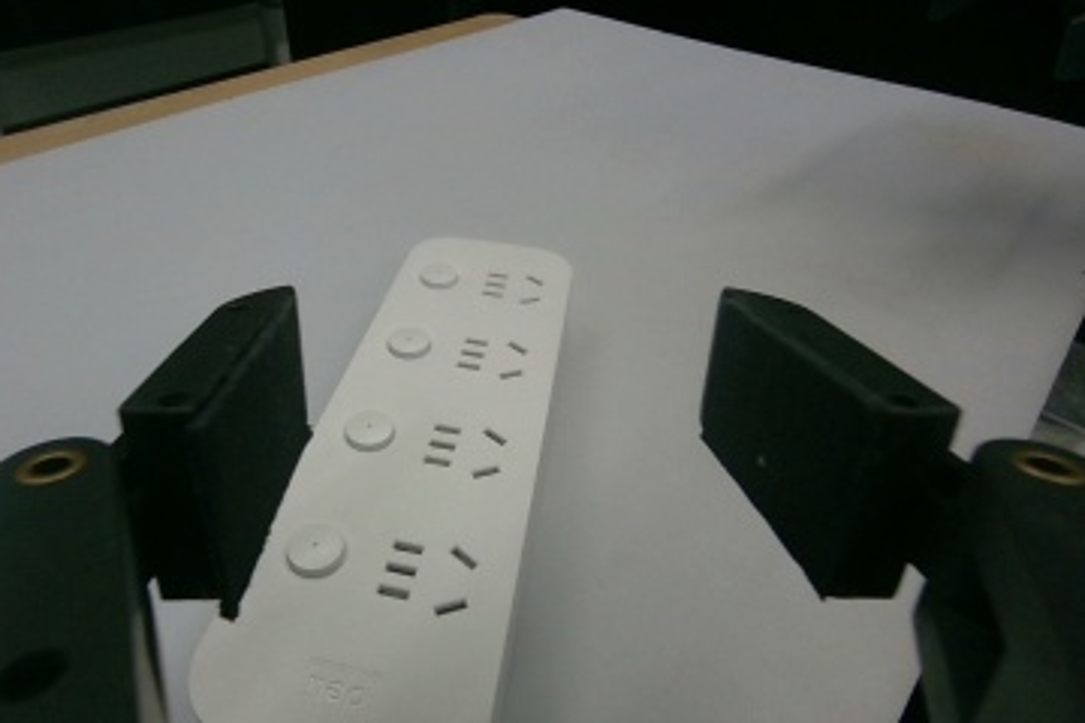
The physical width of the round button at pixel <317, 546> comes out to 1.5 cm.
